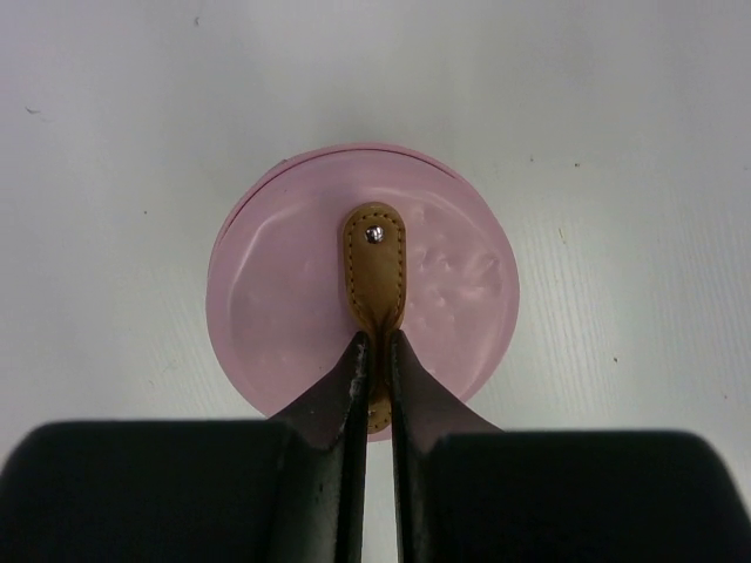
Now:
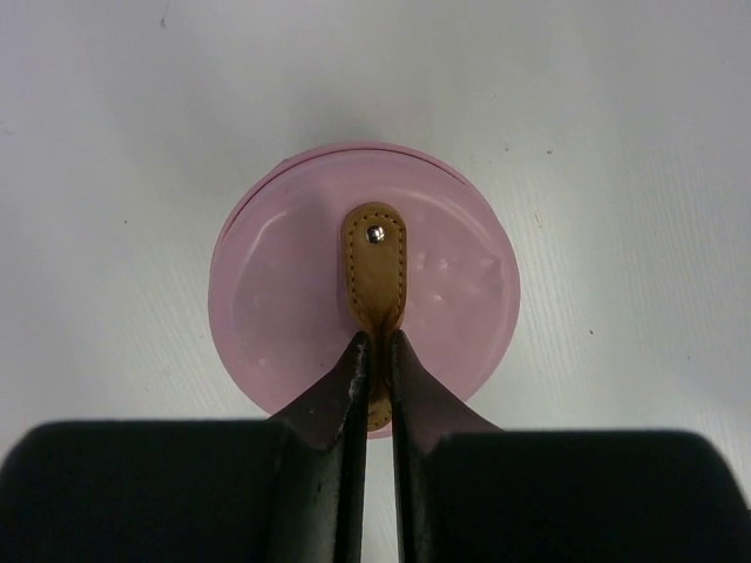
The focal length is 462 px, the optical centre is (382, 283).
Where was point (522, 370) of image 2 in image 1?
[539, 394]
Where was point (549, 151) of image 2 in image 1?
[576, 164]
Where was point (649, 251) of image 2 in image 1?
[682, 275]
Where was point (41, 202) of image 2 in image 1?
[66, 192]
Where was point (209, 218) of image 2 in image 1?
[225, 217]
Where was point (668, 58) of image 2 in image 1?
[708, 71]
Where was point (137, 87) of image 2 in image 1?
[165, 84]
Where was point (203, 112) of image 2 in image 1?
[226, 110]
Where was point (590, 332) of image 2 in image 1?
[615, 359]
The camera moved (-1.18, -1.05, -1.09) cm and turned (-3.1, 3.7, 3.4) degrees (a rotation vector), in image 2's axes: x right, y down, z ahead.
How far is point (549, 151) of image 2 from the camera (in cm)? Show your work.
Match in image 1: (576, 164)
Lens distortion: small
Without the rotation = (576, 164) rotated by (3.1, -3.7, -3.4) degrees = (537, 130)
Shift in y = 130 - 151 = -21 px
Pixels from centre = 130 - 283 = -153 px
Depth = (focal length * move down - pixels from centre * move ahead) / shift = (462 * (-1.05) - (-153) * (-1.09)) / (-21) = (-485.1 - 166.77) / (-21) = -651.87 / (-21) = 31.0 cm
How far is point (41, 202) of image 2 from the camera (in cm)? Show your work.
Match in image 1: (66, 192)
Lens distortion: small
Without the rotation = (66, 192) rotated by (3.1, -3.7, -3.4) degrees = (10, 182)
Shift in x = 10 - 41 = -31 px
Pixels from centre = 10 - 382 = -372 px
Depth = (focal length * move right - pixels from centre * move ahead) / shift = (462 * (-1.18) - (-372) * (-1.09)) / (-31) = (-545.16 - 405.48) / (-31) = -950.64 / (-31) = 30.7 cm
